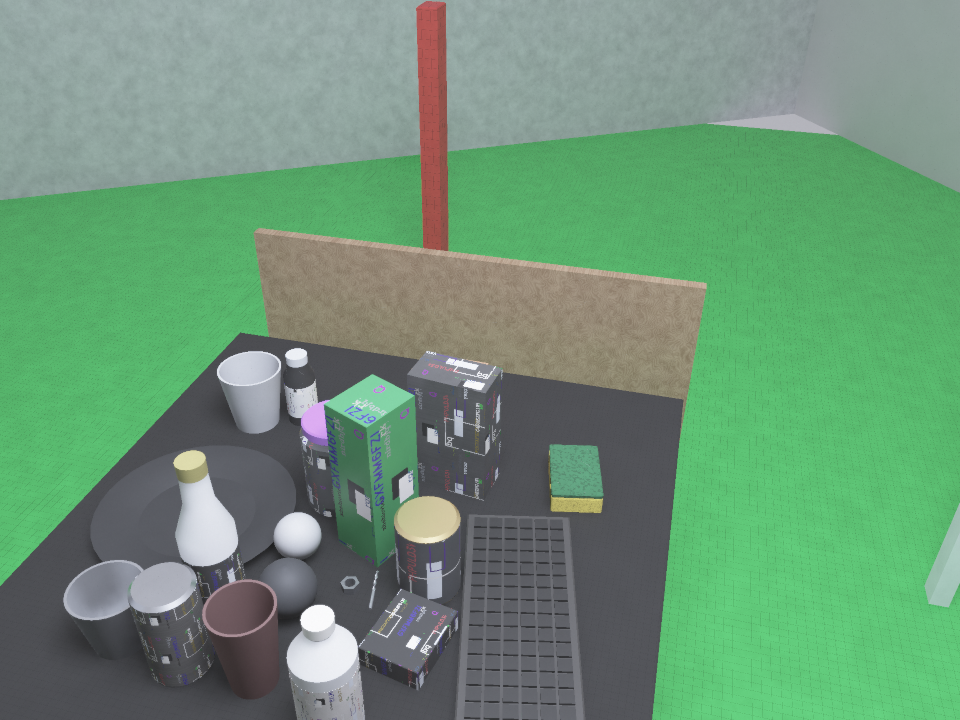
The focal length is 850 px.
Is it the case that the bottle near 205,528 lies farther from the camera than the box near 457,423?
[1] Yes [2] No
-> 2
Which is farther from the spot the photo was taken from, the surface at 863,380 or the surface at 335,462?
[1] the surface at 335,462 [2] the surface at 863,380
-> 2
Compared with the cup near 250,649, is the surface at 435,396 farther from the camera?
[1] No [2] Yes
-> 2
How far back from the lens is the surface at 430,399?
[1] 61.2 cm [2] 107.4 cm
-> 2
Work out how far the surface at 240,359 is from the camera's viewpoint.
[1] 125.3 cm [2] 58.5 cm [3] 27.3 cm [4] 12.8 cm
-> 1
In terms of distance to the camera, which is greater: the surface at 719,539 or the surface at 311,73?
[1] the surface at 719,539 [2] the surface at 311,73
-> 2
